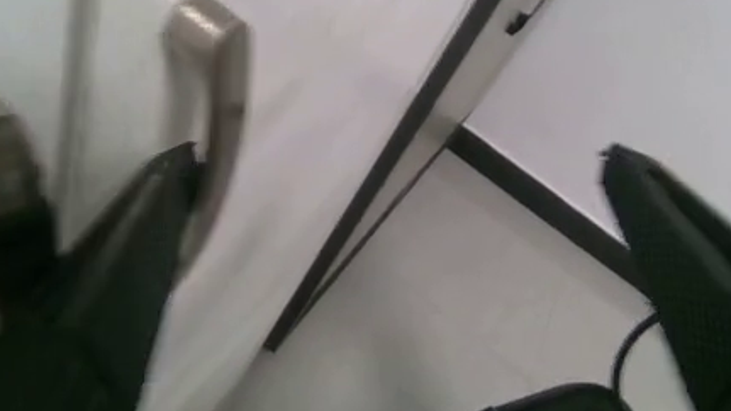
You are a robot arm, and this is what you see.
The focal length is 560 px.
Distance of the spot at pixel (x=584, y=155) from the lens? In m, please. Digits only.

1.190

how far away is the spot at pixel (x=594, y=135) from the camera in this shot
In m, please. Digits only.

1.171

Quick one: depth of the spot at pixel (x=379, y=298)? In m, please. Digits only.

1.041

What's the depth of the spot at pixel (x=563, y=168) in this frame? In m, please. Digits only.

1.202

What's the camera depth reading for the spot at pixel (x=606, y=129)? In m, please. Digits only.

1.173

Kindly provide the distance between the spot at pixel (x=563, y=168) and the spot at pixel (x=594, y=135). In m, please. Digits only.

0.095

